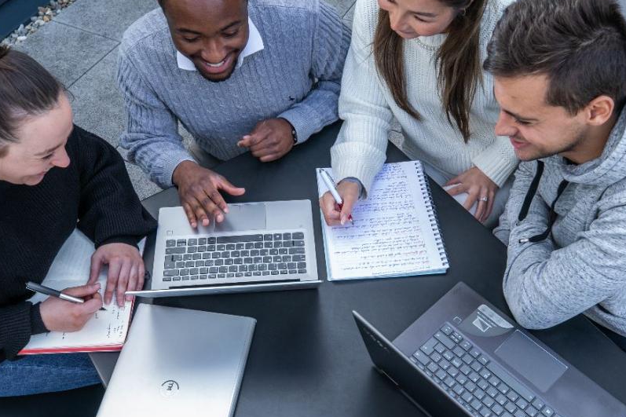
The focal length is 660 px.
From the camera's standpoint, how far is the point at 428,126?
1.73 m

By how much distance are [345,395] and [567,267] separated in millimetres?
459

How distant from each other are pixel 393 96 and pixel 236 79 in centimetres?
39

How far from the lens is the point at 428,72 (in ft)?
5.24

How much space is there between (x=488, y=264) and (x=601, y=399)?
32 centimetres

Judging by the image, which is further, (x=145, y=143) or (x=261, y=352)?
(x=145, y=143)

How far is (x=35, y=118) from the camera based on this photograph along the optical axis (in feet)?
3.97

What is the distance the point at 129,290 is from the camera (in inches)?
51.1

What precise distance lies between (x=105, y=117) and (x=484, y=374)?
204 centimetres

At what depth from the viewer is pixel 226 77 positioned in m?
1.58

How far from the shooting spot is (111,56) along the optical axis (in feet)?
9.58

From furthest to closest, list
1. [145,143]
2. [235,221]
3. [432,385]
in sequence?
[145,143]
[235,221]
[432,385]

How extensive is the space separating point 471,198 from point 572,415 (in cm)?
69

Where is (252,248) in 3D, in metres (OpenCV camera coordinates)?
(-0.12, 0.08, 1.34)

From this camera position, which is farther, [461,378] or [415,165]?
[415,165]

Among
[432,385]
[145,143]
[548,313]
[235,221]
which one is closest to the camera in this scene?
[432,385]

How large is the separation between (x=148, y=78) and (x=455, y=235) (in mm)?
821

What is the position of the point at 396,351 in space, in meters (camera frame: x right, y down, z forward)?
(0.12, 0.21, 0.97)

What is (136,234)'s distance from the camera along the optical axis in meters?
1.39

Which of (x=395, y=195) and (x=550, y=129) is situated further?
(x=395, y=195)

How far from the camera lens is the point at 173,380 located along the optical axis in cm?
116

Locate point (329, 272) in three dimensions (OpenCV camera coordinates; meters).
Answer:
(0.03, 0.13, 1.30)

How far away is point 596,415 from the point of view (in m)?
1.09
